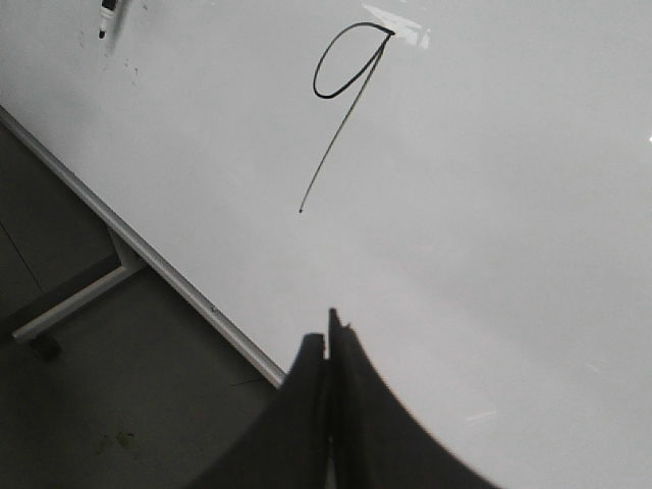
1. Point to the board.
(x=508, y=204)
2. What's the depth of point (x=575, y=443) in this frame? Report lengths in mm.
316 mm.
3. between point (x=338, y=185) and point (x=50, y=308) which is further from camera
Point (x=50, y=308).
